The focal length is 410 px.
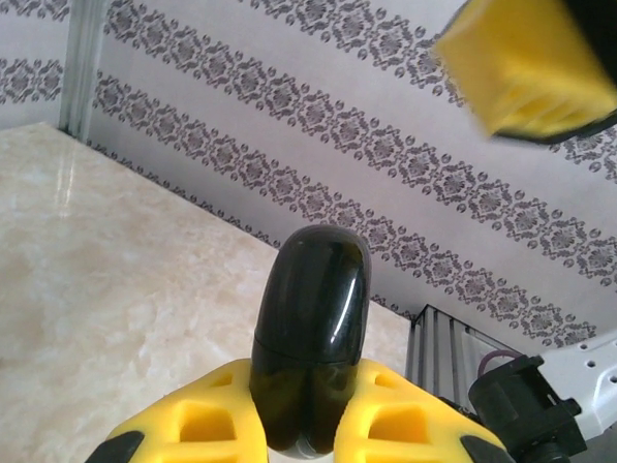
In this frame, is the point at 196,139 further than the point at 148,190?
Yes

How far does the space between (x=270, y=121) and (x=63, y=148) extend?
0.34 meters

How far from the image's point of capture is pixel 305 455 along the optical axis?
3.17 inches

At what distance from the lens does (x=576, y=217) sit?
59.1 cm

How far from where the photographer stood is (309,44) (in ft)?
1.99

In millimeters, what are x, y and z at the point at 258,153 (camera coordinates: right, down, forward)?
(-84, -132, 691)

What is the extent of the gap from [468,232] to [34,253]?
1.938 ft

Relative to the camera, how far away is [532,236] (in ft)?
2.02

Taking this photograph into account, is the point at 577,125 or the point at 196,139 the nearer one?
the point at 577,125

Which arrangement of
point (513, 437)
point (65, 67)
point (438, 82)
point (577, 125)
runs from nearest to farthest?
point (577, 125)
point (513, 437)
point (438, 82)
point (65, 67)

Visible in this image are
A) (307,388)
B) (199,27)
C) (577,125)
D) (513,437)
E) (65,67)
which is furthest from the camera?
(65,67)

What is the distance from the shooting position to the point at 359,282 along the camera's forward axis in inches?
3.05

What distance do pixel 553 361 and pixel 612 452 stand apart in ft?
1.07

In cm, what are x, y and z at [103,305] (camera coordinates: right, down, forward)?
(-21.7, 7.8, 42.1)

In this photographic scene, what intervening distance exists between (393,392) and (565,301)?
26.99 inches

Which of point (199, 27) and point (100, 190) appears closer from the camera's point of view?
point (100, 190)

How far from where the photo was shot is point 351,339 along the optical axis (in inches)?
2.86

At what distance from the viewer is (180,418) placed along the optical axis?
67 millimetres

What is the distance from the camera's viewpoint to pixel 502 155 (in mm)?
588

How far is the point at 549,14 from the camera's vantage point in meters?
0.12

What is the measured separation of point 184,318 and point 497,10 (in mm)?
426

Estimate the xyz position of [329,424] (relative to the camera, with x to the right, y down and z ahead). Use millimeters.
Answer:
(4, 36, 74)

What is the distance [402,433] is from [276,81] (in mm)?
632
